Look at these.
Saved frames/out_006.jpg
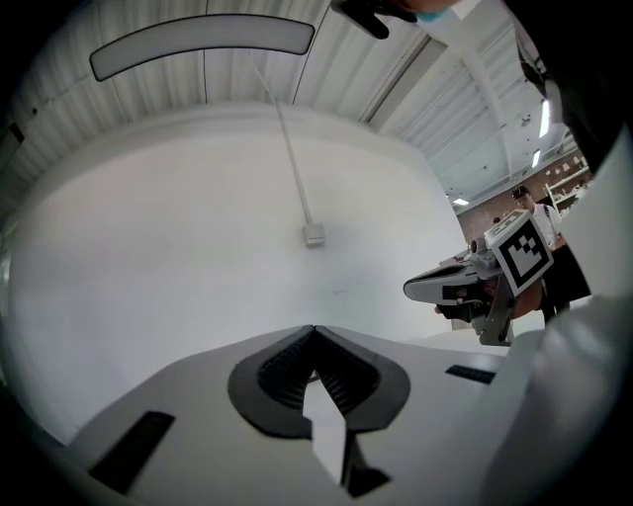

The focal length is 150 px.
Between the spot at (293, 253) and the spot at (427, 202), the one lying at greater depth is the spot at (427, 202).
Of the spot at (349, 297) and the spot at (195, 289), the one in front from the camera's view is the spot at (195, 289).
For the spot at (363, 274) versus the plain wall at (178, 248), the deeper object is the spot at (363, 274).
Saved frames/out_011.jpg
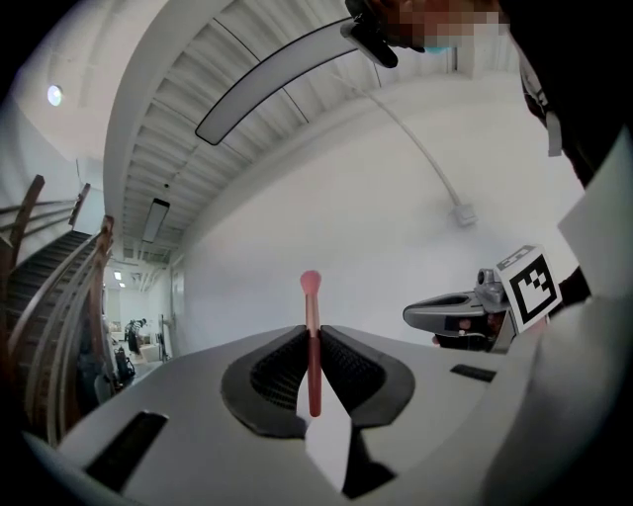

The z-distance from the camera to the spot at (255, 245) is 1.078 metres.
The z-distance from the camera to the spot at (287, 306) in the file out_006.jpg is 0.533 metres.
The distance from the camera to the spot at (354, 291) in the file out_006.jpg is 0.638 metres.
